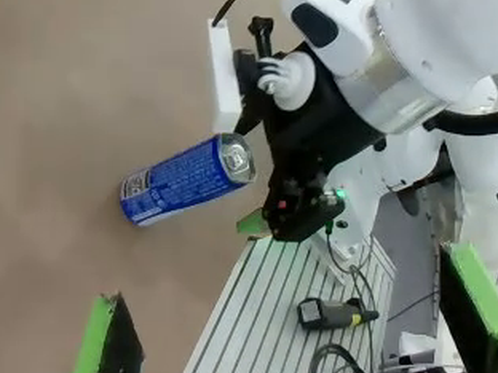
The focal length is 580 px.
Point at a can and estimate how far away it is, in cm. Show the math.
Pixel: (213, 169)
Edge pixels: (175, 157), (197, 205)
Size in pixels = sqrt((197 - 175)^2 + (205 - 157)^2) = 53 px
Real size: about 4.4 cm
Depth = focal length * real size / size in pixels = 580 * 4.4 / 53 = 48.2 cm
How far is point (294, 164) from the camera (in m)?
0.394
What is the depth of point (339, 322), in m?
0.947
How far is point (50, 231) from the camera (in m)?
0.451
